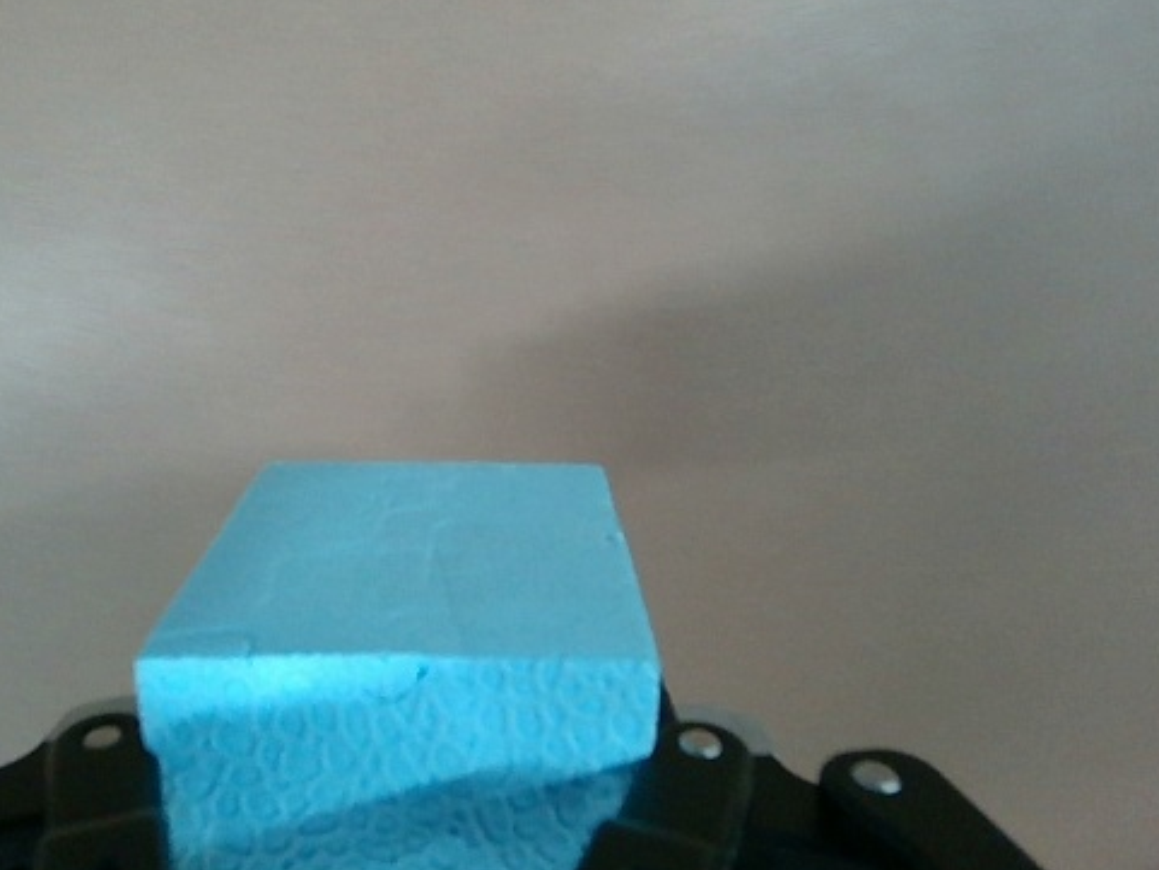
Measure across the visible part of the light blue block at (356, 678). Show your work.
True size ≈ 6.2 cm
Edge pixels: (136, 678), (659, 678)
Size in pixels = 659 - 136 = 523 px
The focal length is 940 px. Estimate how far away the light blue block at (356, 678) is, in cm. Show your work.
Distance from the camera = focal length * true size / size in pixels = 940 * 6.2 / 523 = 11.1 cm
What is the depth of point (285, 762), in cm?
11.1
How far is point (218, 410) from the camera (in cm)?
29.5
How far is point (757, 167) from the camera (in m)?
0.295
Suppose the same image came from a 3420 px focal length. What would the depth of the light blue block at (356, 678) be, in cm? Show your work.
Distance from the camera = focal length * true size / size in pixels = 3420 * 6.2 / 523 = 40.5 cm
